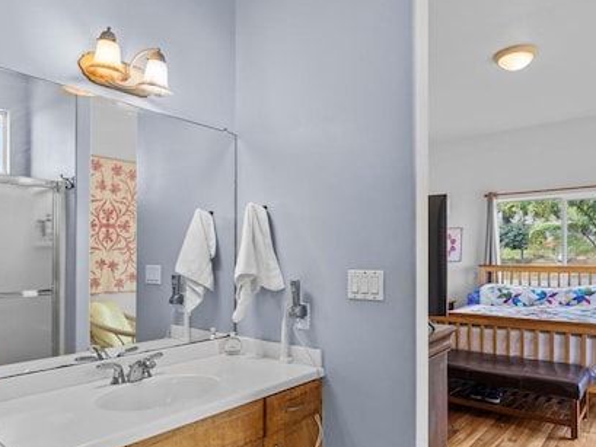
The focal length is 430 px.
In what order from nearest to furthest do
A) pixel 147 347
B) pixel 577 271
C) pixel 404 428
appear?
pixel 404 428 → pixel 147 347 → pixel 577 271

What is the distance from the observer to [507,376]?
288 cm

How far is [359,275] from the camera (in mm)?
1689

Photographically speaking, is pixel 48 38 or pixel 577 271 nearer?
pixel 48 38

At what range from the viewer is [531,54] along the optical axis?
3.27 m

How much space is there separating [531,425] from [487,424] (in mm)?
317

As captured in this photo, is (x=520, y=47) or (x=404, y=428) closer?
(x=404, y=428)

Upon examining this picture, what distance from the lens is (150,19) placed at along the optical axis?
1946 millimetres

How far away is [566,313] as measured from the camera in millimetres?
3716

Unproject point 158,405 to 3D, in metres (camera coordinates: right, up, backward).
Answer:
(-0.53, -0.70, -1.63)

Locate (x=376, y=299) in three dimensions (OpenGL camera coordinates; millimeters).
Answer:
(314, -302, -1636)

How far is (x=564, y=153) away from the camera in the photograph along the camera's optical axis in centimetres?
504

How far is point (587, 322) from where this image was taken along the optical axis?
3.17 metres

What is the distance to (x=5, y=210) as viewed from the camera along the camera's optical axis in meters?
1.51

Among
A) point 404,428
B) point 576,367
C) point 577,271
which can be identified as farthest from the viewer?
point 577,271

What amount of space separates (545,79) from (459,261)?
8.77ft

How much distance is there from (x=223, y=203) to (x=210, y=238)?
18 centimetres

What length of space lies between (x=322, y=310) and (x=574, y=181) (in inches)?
182

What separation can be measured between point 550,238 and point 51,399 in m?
5.56

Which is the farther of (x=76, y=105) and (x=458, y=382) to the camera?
(x=458, y=382)

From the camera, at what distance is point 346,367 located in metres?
1.71

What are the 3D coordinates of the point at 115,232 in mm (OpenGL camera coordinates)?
(-730, -43, -1795)

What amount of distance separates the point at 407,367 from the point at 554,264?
4555 millimetres
